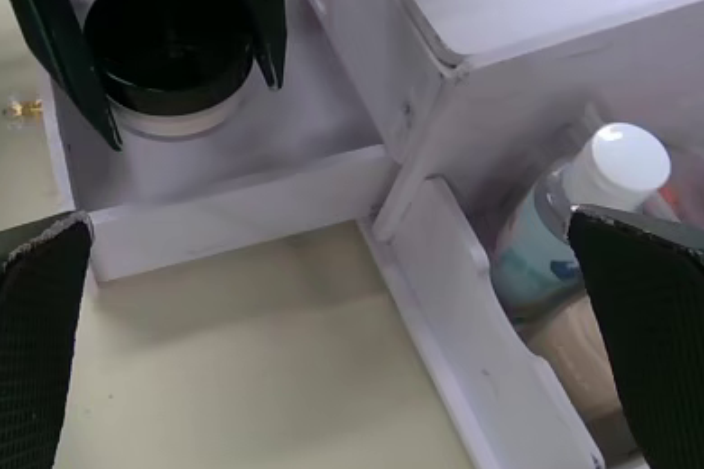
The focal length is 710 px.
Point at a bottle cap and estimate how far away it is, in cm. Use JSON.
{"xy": [621, 165], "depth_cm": 19.5}
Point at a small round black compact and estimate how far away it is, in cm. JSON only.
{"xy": [168, 29], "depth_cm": 29.0}
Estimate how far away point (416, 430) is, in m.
0.267
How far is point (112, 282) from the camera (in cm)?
28.2
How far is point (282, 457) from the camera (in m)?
0.256
